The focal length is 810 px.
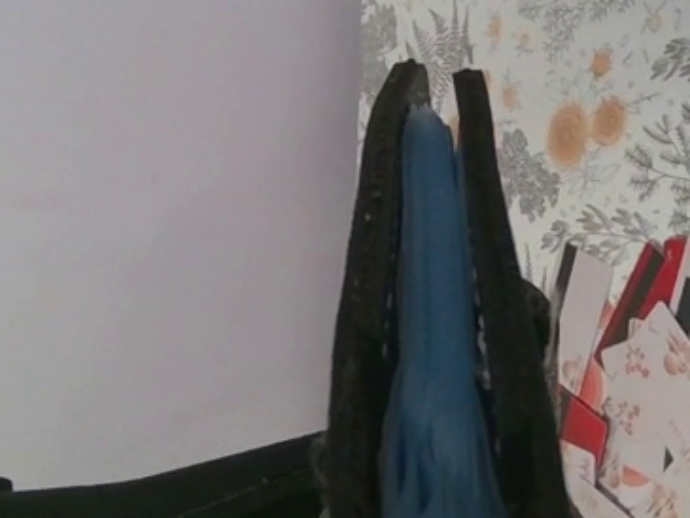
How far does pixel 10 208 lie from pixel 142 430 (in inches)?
9.63

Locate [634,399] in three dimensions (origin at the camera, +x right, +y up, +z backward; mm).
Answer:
(164, -80, -448)

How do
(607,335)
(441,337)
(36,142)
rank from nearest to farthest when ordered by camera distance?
(441,337) < (607,335) < (36,142)

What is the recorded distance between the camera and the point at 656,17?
435mm

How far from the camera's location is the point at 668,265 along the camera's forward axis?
0.42 meters

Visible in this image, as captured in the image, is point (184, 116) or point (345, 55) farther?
point (345, 55)

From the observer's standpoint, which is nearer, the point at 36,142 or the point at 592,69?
the point at 592,69

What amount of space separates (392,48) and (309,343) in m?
0.33

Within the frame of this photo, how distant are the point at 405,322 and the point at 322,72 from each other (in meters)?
0.81

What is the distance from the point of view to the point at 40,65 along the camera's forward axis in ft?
2.52

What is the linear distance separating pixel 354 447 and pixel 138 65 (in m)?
0.78

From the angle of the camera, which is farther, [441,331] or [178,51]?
[178,51]

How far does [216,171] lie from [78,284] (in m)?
0.17

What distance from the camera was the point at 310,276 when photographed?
2.898 ft

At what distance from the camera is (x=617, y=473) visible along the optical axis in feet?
1.53

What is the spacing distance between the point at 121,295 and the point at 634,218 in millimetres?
525

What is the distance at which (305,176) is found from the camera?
871 millimetres

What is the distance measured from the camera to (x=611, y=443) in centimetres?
47.0

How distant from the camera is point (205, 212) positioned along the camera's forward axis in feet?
2.74

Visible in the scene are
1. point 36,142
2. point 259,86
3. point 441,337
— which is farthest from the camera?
point 259,86

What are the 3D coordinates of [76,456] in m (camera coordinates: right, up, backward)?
(-0.250, -0.185, -0.812)

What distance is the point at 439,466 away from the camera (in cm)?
7.0

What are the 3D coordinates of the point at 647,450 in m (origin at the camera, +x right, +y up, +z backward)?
(0.169, -0.107, -0.440)
